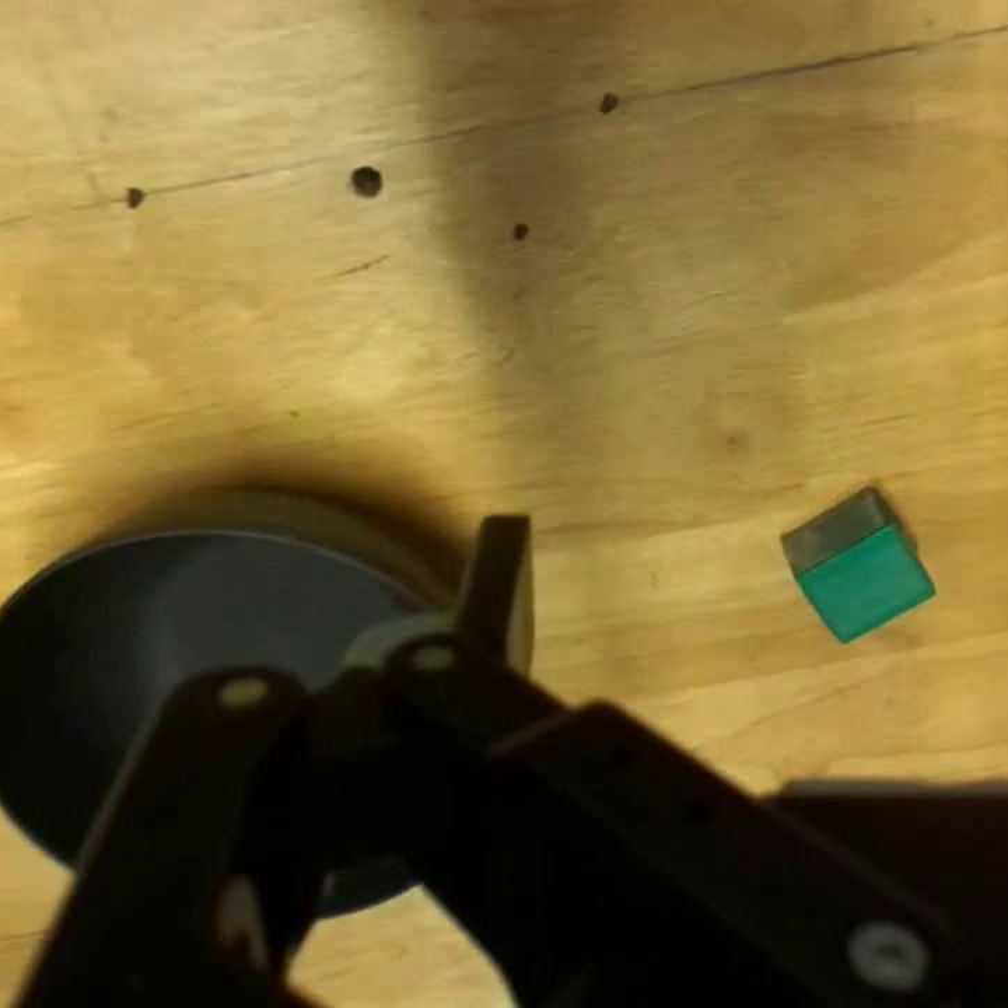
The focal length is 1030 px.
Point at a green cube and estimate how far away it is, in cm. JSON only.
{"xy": [858, 571], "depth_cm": 36.6}
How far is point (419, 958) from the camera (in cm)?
48.1
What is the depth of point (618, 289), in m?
0.336
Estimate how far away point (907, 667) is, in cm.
41.3
